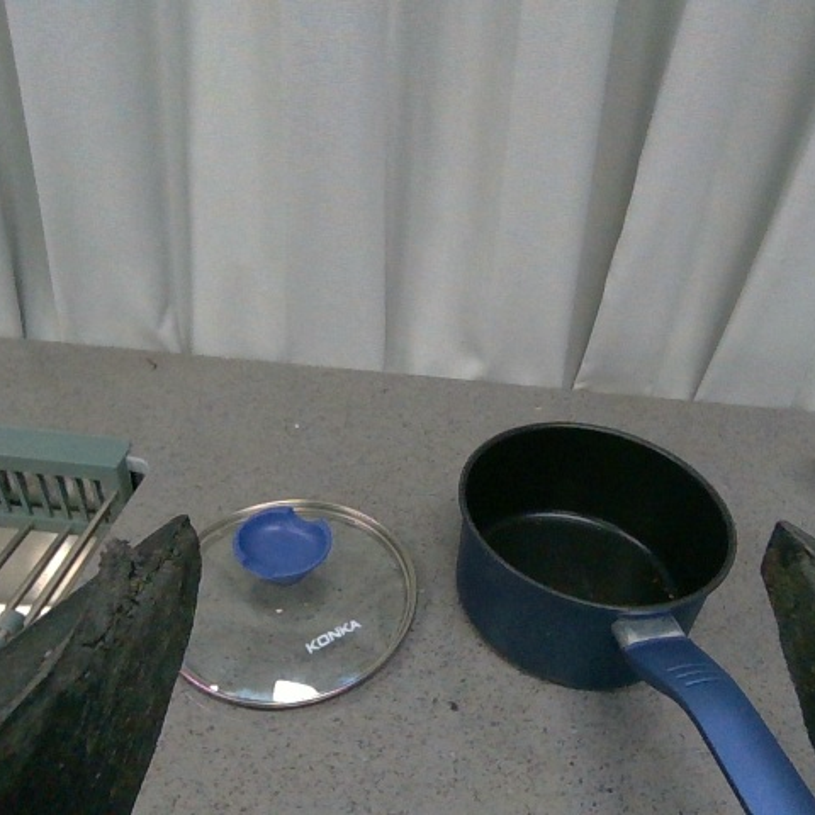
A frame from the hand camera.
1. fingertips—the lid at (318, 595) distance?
0.379 m.
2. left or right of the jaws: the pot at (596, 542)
Right.
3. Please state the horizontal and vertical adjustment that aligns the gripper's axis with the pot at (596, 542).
Right by 0.128 m and down by 0.270 m.
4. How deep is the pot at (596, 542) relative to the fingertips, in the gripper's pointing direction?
0.317 m.
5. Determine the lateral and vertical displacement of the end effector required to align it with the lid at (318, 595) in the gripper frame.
Left by 0.074 m and down by 0.266 m.
